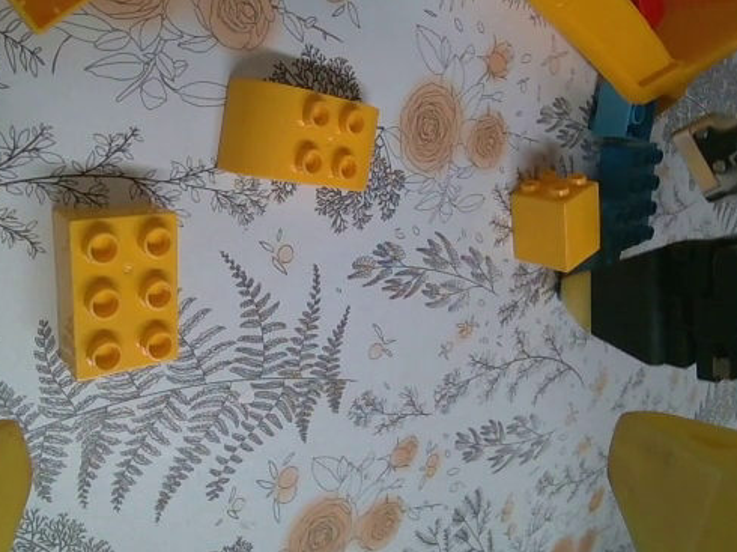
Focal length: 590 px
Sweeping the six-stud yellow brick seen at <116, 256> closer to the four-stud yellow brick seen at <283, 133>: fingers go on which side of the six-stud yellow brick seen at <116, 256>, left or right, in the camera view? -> left
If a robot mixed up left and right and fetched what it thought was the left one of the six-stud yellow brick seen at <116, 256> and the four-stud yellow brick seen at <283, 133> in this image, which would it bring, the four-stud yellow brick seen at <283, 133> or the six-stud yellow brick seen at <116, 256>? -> the four-stud yellow brick
